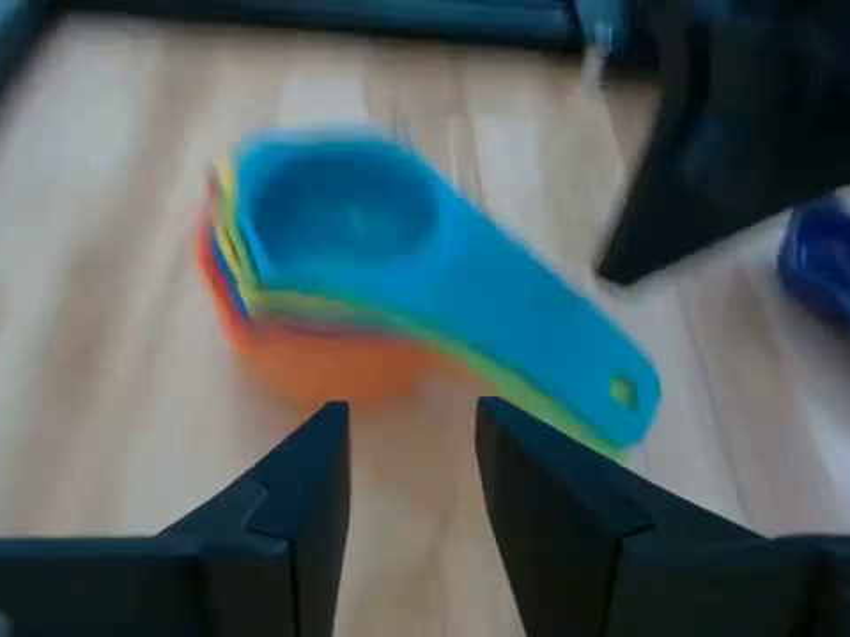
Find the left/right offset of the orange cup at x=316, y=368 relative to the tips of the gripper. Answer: 24 millimeters to the left
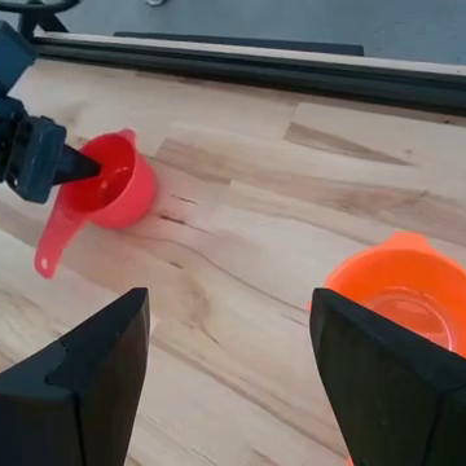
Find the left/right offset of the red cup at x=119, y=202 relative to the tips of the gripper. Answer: 72 millimeters to the left
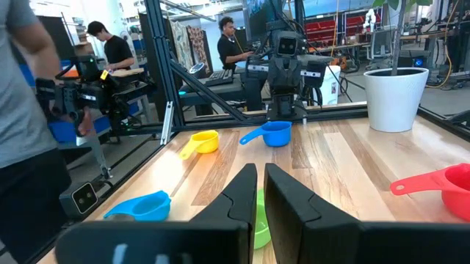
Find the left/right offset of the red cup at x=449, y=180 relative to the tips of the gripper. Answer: 276 millimeters to the right
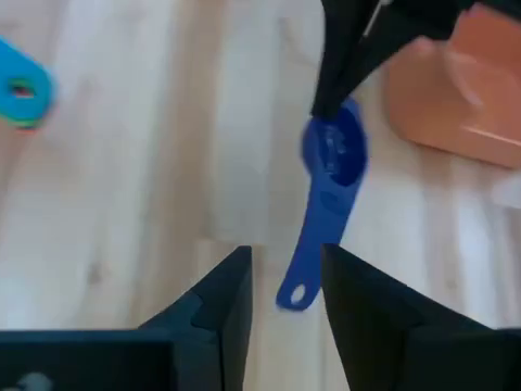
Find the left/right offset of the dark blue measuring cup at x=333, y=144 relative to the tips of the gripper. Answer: 37 millimeters to the right
